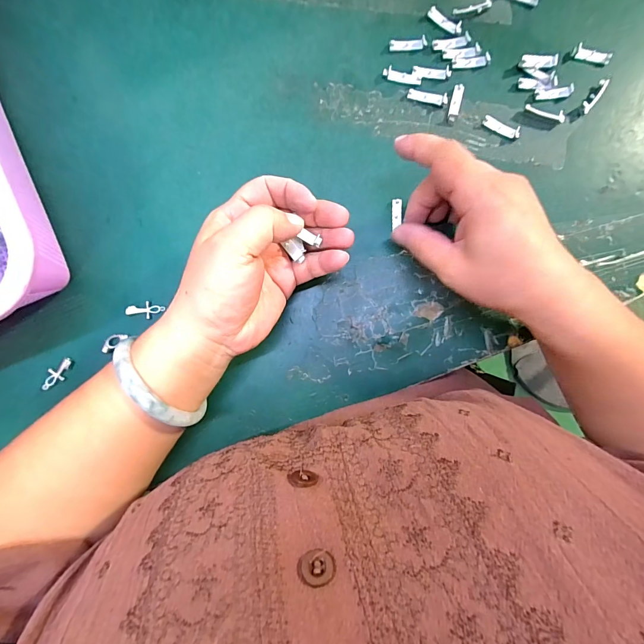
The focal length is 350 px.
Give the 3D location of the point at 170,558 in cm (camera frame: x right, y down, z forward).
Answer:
(-6.2, 9.7, 14.4)

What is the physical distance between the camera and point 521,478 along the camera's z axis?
150 mm

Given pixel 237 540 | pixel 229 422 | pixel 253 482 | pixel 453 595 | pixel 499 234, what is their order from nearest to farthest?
pixel 453 595 < pixel 237 540 < pixel 253 482 < pixel 499 234 < pixel 229 422

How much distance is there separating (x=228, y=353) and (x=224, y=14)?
0.899 feet

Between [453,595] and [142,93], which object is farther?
[142,93]

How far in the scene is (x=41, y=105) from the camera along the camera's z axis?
0.281 m

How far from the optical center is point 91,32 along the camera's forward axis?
284 mm

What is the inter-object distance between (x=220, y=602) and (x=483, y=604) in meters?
0.094

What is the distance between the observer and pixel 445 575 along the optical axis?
131 millimetres

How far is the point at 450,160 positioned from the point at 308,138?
0.413 feet

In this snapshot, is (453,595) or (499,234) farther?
(499,234)

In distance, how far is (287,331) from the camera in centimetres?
27.0

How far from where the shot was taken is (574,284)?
198 millimetres

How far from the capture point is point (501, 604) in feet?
0.399

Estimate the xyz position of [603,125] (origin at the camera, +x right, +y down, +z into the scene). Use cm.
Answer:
(21.9, -15.2, 27.4)

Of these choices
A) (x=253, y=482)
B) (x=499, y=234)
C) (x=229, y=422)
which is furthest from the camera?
(x=229, y=422)

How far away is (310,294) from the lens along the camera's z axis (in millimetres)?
272

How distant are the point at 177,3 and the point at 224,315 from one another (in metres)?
0.274

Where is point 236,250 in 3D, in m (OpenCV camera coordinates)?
(-0.044, -0.037, 0.182)

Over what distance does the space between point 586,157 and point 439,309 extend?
0.166 m

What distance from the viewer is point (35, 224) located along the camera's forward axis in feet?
0.810

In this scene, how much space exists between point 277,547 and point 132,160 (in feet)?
0.944

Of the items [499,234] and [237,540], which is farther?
[499,234]
